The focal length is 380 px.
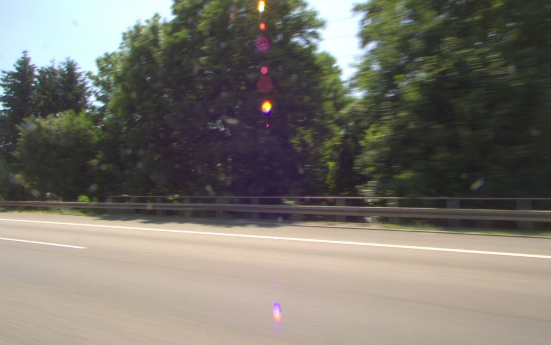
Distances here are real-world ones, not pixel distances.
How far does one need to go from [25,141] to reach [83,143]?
6380 mm

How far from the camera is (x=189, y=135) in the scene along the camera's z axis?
91.0 feet

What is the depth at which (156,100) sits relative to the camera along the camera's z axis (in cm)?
2643

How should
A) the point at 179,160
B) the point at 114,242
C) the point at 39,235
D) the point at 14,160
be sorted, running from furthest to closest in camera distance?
the point at 14,160 → the point at 179,160 → the point at 39,235 → the point at 114,242

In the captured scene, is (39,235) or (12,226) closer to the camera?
(39,235)

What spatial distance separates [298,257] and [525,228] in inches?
345

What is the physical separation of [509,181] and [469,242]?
5176 mm

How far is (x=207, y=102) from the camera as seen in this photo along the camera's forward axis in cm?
2400

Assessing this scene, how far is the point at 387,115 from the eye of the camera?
61.4 ft

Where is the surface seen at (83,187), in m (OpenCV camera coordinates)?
(-14.56, 1.09, 28.72)

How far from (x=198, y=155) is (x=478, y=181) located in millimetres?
15340

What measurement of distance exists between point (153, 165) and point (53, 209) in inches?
275

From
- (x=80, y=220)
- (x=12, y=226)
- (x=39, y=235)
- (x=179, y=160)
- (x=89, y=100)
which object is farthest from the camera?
(x=89, y=100)

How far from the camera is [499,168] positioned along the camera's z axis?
1454 cm

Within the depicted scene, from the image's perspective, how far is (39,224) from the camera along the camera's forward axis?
16.8m

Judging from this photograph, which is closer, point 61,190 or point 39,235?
point 39,235

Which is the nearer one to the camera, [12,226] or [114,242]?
[114,242]

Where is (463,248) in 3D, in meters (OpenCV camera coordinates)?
(4.69, 1.83, 9.66)

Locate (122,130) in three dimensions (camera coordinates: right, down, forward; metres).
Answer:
(-11.79, -3.10, 29.49)

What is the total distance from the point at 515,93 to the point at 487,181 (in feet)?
10.6

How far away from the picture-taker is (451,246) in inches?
394

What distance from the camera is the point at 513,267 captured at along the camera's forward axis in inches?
290

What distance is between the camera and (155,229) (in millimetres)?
14529
